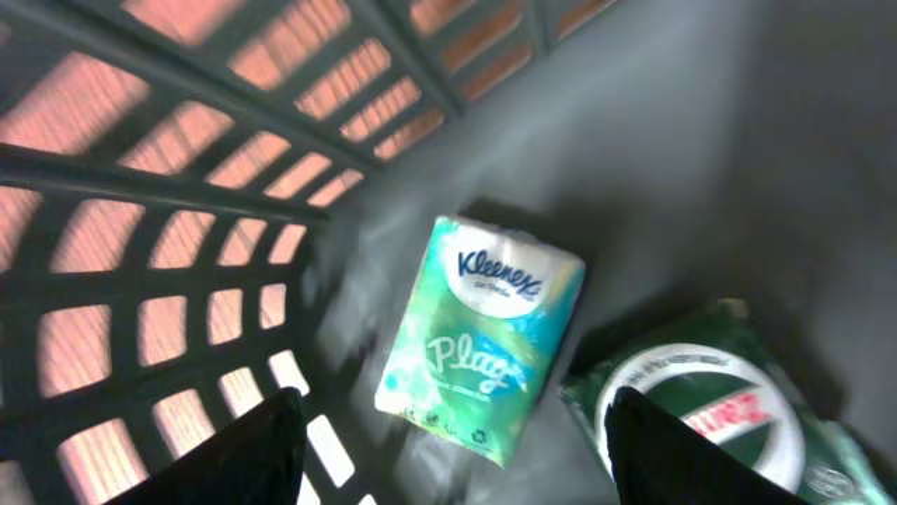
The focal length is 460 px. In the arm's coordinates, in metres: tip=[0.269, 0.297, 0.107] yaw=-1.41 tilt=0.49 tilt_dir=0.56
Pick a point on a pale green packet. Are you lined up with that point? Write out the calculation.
Pale green packet: pixel (496, 286)
Where the gripper would land: (484, 353)
Error right in the picture ~ 0.004 m
Error up in the picture ~ 0.023 m
Picture right, in the arm's axes = (cos(yaw), sin(yaw)) = (cos(-1.41), sin(-1.41)) = (0.160, -0.987)
Picture up, in the arm's axes = (-sin(yaw), cos(yaw)) = (0.987, 0.160)
Move = error right * picture right + error up * picture up = 0.004 * (0.160, -0.987) + 0.023 * (0.987, 0.160) = (0.023, 0.000) m
New position = tip + move = (0.269, 0.297) + (0.023, 0.000) = (0.292, 0.297) m
Distance to move = sqrt(0.023**2 + 0.000**2) = 0.023 m
Lined up (within 0.02 m)? 0.023 >= 0.02, so no
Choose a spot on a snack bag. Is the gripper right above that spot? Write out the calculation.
Snack bag: pixel (698, 365)
Where the gripper would land: (484, 353)
Error right in the picture ~ 0.068 m
Error up in the picture ~ -0.001 m
Picture right, in the arm's axes = (cos(yaw), sin(yaw)) = (cos(-1.41), sin(-1.41)) = (0.160, -0.987)
Picture up, in the arm's axes = (-sin(yaw), cos(yaw)) = (0.987, 0.160)
Move = error right * picture right + error up * picture up = 0.068 * (0.160, -0.987) + (-0.001) * (0.987, 0.160) = (0.010, -0.067) m
New position = tip + move = (0.269, 0.297) + (0.010, -0.067) = (0.279, 0.230) m
Distance to move = sqrt(0.010**2 + (-0.067)**2) = 0.068 m
Lined up (within 0.02 m)? 0.068 >= 0.02, so no
